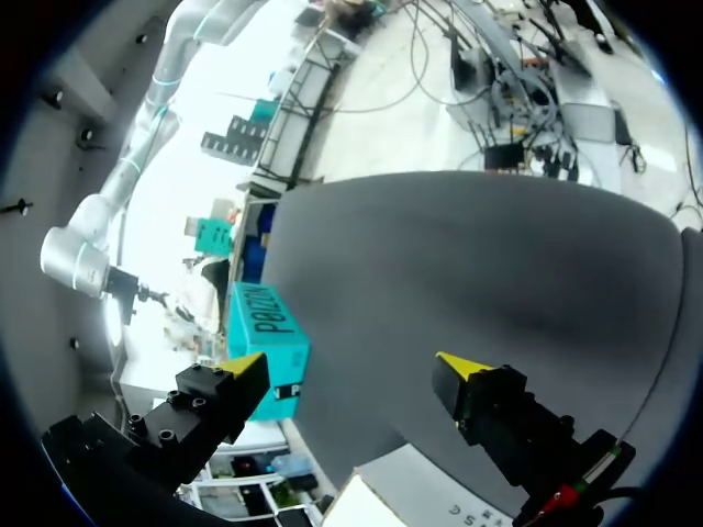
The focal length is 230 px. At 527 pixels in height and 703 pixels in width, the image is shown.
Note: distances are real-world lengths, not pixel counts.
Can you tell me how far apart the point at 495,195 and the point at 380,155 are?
1.656m

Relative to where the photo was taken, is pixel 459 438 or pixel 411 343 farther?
pixel 411 343

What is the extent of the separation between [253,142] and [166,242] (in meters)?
1.723

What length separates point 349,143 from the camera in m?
2.102

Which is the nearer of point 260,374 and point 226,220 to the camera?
point 260,374

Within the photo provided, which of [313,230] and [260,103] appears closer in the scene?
[313,230]

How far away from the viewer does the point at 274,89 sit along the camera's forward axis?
88.09 inches

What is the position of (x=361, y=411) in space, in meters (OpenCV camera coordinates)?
(0.017, 0.256, 0.364)

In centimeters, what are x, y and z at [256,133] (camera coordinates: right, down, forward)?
(-115.7, -164.1, 228.2)

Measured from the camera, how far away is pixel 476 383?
2.49 inches

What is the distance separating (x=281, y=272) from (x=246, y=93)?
301.7cm

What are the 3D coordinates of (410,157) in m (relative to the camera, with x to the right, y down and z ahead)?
(0.390, -0.755, 1.405)

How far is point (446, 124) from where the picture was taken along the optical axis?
1.166 metres

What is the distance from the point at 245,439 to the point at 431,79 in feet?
14.092

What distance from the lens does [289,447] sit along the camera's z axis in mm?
2339

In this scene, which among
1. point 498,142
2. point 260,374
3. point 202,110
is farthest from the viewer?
point 202,110

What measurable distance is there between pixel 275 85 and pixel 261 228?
2004 millimetres

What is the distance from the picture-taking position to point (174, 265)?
2465mm

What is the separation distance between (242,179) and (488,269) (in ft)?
10.352

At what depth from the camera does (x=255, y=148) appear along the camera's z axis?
2.344 metres

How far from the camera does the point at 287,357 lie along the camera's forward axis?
0.518m

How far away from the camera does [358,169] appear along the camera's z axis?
1.904m

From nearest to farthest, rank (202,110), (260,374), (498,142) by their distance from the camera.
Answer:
(260,374) < (498,142) < (202,110)
